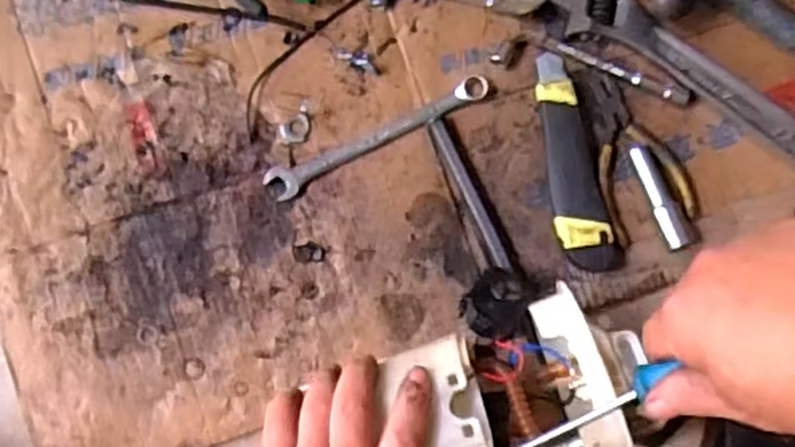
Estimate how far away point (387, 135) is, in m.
0.573
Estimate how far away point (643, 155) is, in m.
0.587
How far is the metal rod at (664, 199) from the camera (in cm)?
58.1
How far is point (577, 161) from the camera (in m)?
0.571
